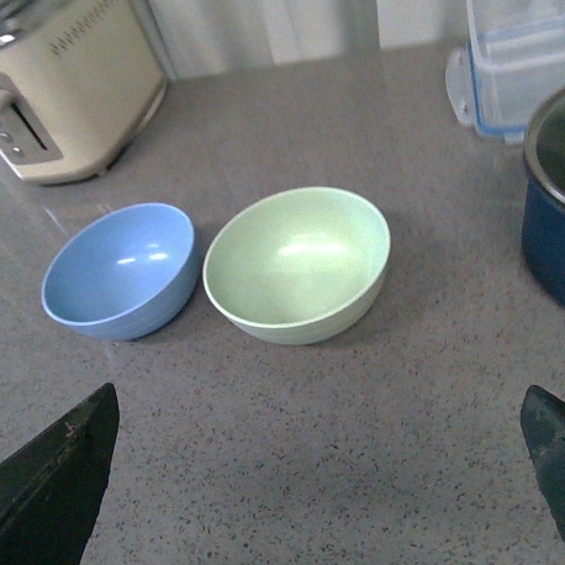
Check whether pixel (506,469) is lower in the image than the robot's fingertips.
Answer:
yes
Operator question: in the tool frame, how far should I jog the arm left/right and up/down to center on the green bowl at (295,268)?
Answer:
1.2 cm right and 11.8 cm down
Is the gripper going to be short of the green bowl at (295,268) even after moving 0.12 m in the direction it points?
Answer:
yes
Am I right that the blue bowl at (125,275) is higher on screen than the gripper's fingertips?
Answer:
yes
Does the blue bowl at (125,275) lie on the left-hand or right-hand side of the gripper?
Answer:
left
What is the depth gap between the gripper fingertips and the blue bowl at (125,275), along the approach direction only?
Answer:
30.8 cm
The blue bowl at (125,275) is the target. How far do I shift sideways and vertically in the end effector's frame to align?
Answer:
13.8 cm left and 14.1 cm down
